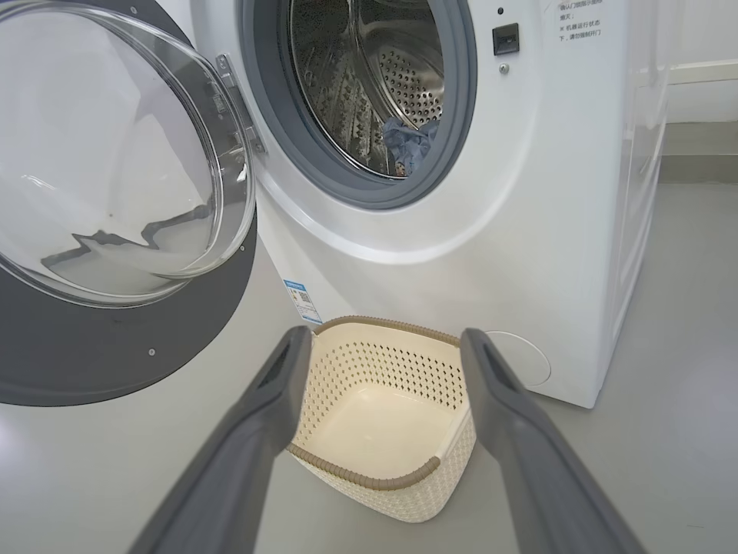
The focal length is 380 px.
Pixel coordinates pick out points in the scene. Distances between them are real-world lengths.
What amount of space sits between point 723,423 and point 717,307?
231mm

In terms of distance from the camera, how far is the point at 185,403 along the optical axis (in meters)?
0.736

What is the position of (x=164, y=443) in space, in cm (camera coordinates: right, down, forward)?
(-36.3, 29.5, 66.2)

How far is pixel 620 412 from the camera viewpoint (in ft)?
1.569

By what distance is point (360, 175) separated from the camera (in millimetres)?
553

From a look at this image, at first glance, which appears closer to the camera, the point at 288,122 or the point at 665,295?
the point at 288,122

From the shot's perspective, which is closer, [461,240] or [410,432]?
[461,240]

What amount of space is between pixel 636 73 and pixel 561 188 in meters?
0.099

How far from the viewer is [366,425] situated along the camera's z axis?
22.63 inches

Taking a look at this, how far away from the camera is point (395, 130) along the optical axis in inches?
23.21

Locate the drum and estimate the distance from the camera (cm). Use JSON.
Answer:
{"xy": [404, 78], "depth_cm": 69.6}

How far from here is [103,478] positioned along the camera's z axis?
2.087 ft

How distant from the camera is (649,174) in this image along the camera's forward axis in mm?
463

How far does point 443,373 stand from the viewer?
20.50 inches

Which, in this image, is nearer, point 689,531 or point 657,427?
point 689,531

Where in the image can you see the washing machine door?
(75, 155)

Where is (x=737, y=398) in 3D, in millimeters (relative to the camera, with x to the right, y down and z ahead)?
(465, 153, 449)

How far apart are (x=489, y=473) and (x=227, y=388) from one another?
1.650 ft

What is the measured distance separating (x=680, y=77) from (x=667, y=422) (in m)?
0.748
